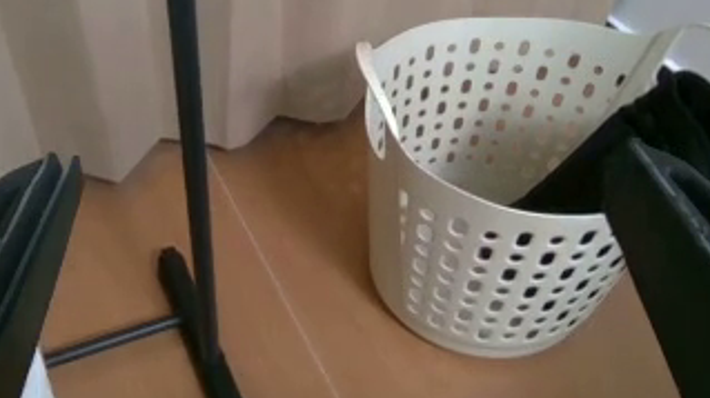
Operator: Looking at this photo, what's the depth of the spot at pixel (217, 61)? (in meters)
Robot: Roughly 1.090 m
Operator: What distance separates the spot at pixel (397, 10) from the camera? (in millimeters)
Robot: Roughly 1208 mm
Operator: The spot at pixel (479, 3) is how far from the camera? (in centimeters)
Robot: Roughly 129.3 cm
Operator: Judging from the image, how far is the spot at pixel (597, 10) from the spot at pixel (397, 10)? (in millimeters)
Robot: Roughly 454 mm
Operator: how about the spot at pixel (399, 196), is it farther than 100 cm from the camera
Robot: No
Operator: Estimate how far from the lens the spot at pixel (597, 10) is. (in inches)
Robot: Roughly 56.5 in
